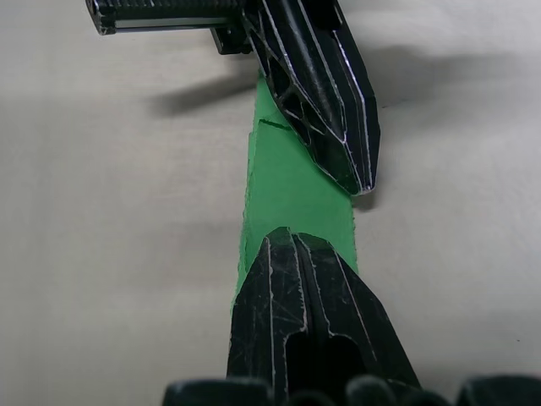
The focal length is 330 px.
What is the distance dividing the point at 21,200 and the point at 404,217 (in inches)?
5.12

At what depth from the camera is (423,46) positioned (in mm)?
154

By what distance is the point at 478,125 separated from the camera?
0.134 metres

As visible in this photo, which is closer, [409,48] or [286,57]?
[286,57]

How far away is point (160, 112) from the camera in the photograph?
0.128 meters

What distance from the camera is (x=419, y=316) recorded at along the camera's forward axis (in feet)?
0.331

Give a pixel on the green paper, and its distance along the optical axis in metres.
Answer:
(292, 182), 0.112 metres

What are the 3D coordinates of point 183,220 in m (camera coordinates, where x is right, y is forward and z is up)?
(-0.029, 0.110, -0.007)

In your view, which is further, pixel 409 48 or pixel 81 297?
pixel 409 48

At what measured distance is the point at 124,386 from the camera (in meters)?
0.088

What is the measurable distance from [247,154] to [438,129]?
77mm

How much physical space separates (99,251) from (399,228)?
0.325ft

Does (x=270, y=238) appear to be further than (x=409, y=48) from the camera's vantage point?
No

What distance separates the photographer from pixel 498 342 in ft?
0.323

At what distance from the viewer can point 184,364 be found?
9.1 cm

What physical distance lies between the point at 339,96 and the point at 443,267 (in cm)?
6.5

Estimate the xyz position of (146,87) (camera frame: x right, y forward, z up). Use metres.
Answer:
(-0.050, 0.133, 0.046)

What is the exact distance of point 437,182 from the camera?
0.399ft
